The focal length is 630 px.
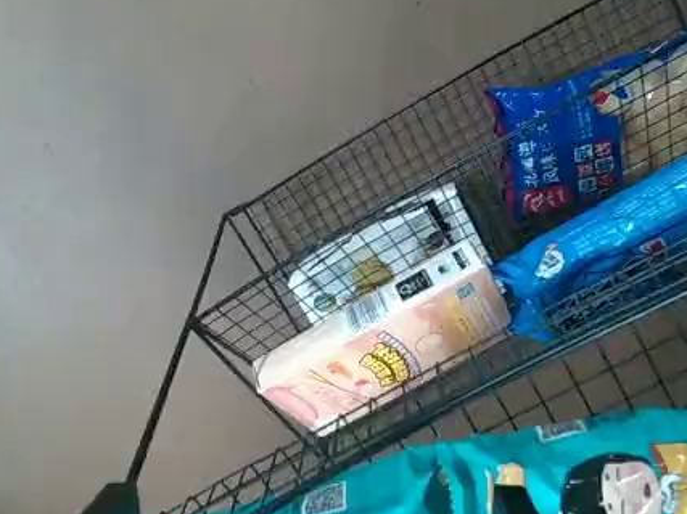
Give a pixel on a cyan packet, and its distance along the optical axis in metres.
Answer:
(642, 503), 0.168 metres

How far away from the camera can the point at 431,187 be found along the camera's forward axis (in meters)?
0.549

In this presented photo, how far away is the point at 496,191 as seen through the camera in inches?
21.27

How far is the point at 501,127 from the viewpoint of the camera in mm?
486

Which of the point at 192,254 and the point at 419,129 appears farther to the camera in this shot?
the point at 192,254

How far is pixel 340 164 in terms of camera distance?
0.549 meters

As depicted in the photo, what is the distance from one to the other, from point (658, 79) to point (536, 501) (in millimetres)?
391

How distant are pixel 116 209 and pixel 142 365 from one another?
152 mm

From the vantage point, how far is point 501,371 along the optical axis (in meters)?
0.169

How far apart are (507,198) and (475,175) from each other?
0.134 ft

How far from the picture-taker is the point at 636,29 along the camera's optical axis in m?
0.504

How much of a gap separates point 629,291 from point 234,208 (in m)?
0.330

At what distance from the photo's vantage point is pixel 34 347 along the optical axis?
24.10 inches

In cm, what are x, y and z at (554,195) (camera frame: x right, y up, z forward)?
(16.9, 5.0, 49.9)

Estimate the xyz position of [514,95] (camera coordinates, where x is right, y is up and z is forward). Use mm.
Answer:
(130, 123, 475)

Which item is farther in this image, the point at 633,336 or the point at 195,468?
the point at 195,468

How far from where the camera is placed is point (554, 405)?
570mm

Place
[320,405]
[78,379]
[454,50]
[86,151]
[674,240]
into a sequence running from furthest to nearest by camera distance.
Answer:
[78,379] > [86,151] > [454,50] > [320,405] > [674,240]
